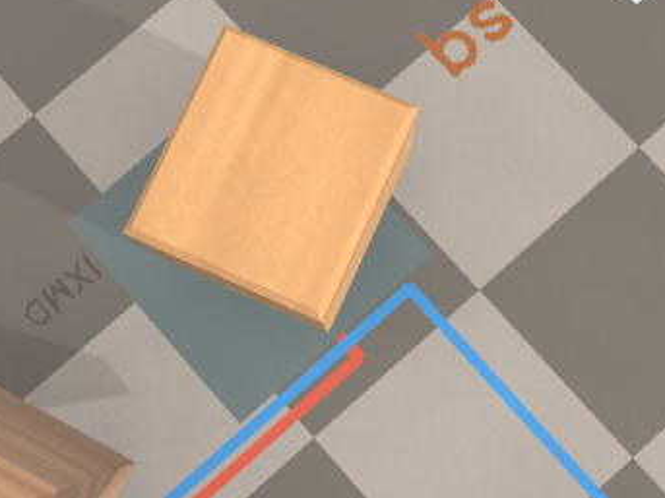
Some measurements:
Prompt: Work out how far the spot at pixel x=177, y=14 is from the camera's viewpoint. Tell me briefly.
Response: Approximately 134 mm.

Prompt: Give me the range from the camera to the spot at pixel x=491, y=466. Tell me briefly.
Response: 119 mm or so.

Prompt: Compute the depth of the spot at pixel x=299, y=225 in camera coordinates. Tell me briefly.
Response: Roughly 102 mm from the viewpoint.

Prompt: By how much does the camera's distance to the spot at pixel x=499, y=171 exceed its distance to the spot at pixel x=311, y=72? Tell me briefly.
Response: 22 mm behind.

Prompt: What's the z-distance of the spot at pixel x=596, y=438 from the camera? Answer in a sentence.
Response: Its depth is about 119 mm.

